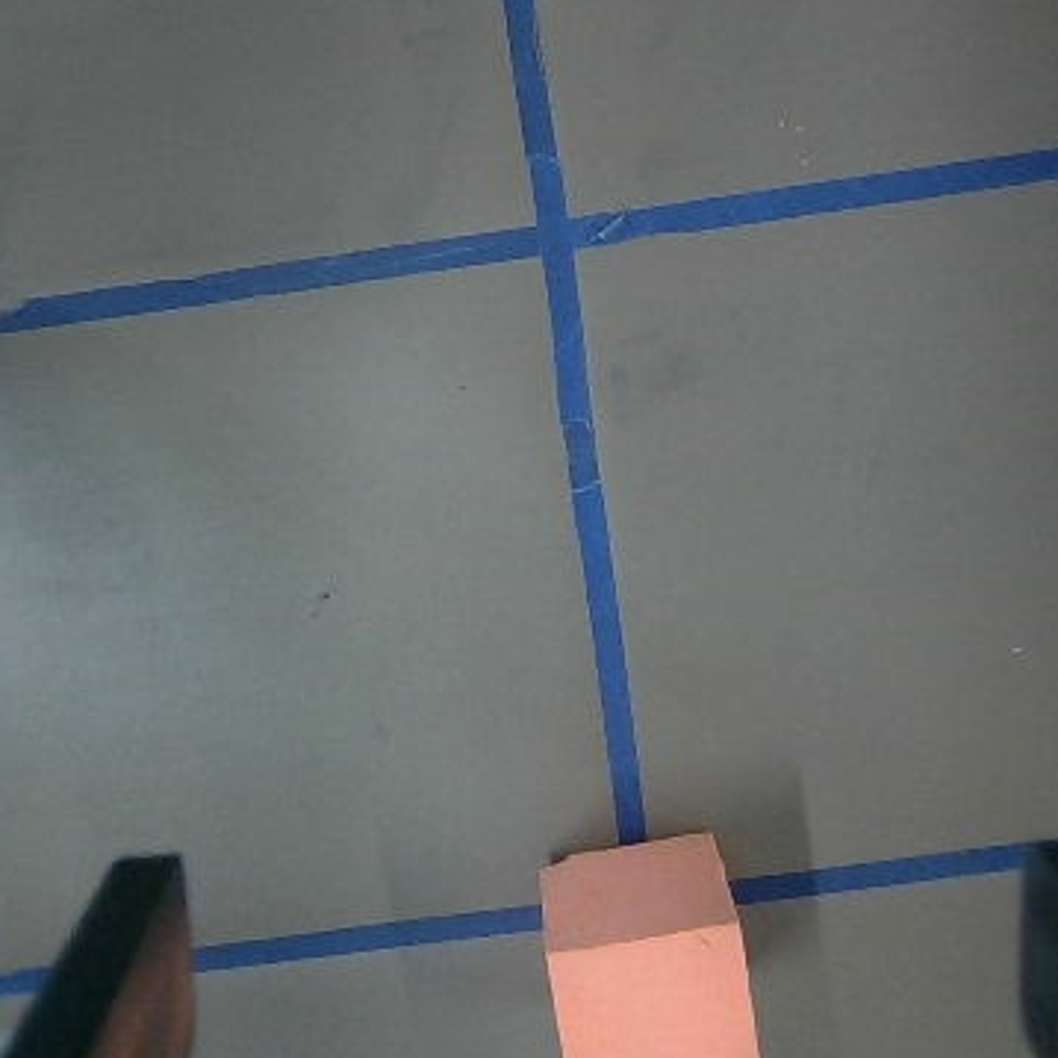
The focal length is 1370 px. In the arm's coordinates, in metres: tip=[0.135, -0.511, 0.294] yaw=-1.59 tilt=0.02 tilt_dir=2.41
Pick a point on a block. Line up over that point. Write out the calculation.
Block: pixel (649, 976)
Spot straight below the gripper: (545, 448)
Offset right in the image: about 0.028 m
Offset up in the image: about -0.157 m
Image right, in the arm's axes = (cos(yaw), sin(yaw)) = (cos(-1.59), sin(-1.59)) = (-0.019, -1.000)
Image up, in the arm's axes = (-sin(yaw), cos(yaw)) = (1.000, -0.019)
Move = offset right * image right + offset up * image up = 0.028 * (-0.019, -1.000) + (-0.157) * (1.000, -0.019) = (-0.158, -0.025) m
New position = tip + move = (0.135, -0.511) + (-0.158, -0.025) = (-0.023, -0.536) m
Length of the move = sqrt((-0.158)^2 + (-0.025)^2) = 0.160 m
Lined up before moving (within 0.02 m)? 0.160 >= 0.02, so no
